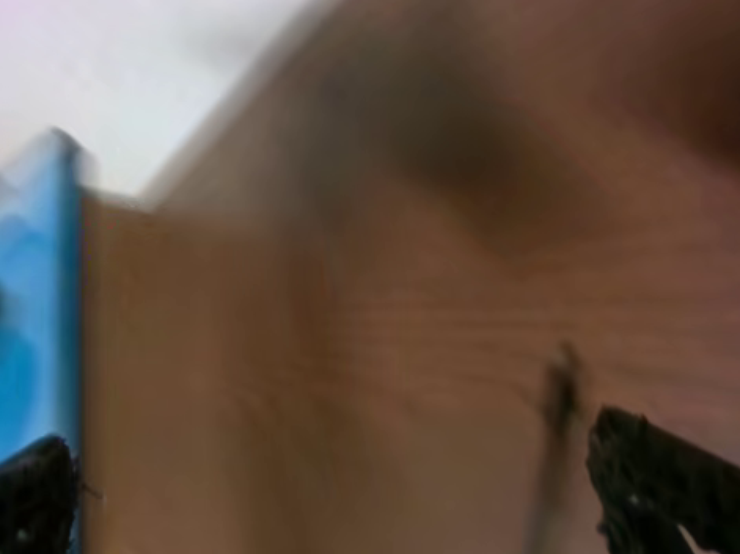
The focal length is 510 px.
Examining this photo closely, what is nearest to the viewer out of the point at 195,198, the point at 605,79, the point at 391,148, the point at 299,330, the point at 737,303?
the point at 737,303

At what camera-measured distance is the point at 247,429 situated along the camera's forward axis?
45.0 centimetres

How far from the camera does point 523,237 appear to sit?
25.1 cm

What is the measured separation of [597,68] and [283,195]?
0.918 feet

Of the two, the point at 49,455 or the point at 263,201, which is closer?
the point at 49,455

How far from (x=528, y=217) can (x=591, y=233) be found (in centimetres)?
3.3

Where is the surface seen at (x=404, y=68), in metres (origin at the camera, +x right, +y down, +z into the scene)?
(0.022, -0.137, 0.338)

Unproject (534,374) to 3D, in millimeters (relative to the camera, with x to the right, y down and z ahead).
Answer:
(73, 44, 237)

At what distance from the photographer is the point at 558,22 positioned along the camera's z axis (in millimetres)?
250

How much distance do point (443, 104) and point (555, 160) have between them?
0.289ft

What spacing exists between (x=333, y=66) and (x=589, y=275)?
0.279 meters

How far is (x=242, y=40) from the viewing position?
1.563 feet

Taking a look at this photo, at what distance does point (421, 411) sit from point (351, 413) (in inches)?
2.60

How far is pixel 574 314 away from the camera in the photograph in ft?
0.741

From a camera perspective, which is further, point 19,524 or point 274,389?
point 274,389

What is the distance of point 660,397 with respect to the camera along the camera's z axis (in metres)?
0.196

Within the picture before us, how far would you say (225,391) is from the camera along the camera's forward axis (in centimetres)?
49.7

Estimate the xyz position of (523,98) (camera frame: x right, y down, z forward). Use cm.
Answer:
(7.5, -8.9, 26.1)

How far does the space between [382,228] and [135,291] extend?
651mm

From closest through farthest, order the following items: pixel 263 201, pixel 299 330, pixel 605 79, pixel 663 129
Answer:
pixel 663 129 < pixel 605 79 < pixel 299 330 < pixel 263 201

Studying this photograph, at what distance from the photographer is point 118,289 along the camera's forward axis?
83.1 cm

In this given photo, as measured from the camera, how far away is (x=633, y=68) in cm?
21.9

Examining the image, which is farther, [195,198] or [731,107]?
[195,198]
